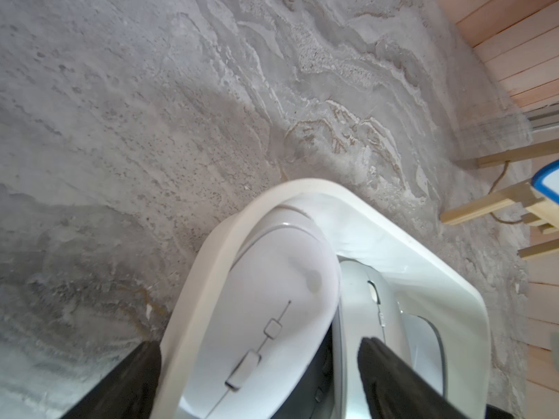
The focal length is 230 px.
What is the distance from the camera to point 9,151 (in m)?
0.090

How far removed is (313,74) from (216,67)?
0.082m

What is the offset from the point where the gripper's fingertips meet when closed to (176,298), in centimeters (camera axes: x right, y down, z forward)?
(-5.0, -0.6, 3.2)

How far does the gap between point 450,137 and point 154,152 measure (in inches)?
13.72

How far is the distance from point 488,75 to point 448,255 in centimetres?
29.0

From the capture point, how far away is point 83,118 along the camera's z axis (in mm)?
105

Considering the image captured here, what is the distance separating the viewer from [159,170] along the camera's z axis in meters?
0.123

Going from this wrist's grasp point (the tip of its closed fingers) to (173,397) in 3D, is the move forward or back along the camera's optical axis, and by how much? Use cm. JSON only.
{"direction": "back", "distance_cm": 2.7}

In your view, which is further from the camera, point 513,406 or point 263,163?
point 513,406

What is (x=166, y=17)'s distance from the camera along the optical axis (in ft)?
0.419

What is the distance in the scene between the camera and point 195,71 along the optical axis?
13.6 cm

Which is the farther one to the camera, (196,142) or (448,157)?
(448,157)

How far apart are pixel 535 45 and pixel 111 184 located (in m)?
0.577

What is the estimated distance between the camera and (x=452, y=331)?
19.7 centimetres

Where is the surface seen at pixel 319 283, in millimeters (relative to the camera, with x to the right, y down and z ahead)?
(17, 31, 106)

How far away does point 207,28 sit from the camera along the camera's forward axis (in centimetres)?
14.1

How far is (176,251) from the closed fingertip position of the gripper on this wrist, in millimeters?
67

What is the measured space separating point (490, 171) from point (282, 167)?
394 millimetres

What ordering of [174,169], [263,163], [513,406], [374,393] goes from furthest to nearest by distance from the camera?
[513,406] > [263,163] > [174,169] > [374,393]

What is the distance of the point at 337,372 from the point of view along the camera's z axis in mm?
141

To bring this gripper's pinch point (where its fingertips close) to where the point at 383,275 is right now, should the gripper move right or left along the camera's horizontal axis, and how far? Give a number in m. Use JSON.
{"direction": "right", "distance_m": 0.087}

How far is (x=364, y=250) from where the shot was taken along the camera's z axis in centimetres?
16.0

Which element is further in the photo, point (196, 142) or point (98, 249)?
point (196, 142)

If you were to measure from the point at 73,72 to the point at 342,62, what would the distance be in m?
0.191

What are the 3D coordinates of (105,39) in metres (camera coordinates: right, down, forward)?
(-0.087, -0.079, 0.111)

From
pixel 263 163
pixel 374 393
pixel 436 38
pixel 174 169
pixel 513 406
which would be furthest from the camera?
pixel 513 406

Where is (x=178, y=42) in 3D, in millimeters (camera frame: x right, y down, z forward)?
(-58, -89, 131)
